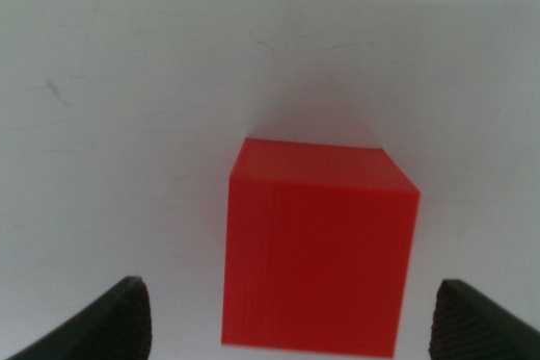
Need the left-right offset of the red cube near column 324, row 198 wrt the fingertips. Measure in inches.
0.3 right
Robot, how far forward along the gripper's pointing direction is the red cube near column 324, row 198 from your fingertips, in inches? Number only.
0.4
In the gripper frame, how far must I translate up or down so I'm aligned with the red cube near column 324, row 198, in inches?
1.1 up
